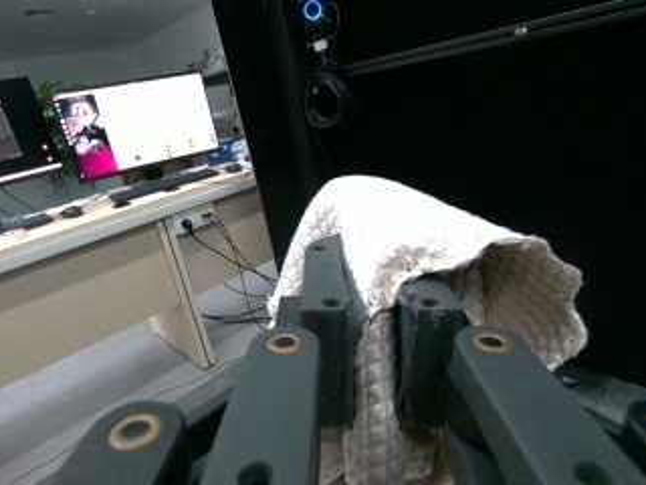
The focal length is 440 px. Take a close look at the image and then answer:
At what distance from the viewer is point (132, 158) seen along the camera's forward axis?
6.168 ft

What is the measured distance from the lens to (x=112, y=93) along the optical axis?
1.786m

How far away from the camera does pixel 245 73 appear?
4.633ft

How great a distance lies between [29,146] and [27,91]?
0.202m

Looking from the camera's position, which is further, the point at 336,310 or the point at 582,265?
the point at 582,265

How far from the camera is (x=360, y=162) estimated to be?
4.786 ft

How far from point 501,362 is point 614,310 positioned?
1268 millimetres

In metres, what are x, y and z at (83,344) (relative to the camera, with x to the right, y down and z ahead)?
(-0.836, 0.357, 1.534)

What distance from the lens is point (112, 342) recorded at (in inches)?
89.62

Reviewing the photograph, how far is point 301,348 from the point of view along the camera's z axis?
69 millimetres

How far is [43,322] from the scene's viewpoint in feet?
4.706

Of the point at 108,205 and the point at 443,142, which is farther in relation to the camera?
the point at 108,205

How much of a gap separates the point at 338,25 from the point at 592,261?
3.179ft

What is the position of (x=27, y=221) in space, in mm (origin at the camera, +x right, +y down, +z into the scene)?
(-1067, -76, 1584)

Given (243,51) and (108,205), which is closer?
(243,51)

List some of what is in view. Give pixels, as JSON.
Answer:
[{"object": "cloth", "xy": [426, 243]}]

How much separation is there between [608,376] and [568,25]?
91.2cm

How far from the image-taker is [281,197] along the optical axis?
159.0 cm
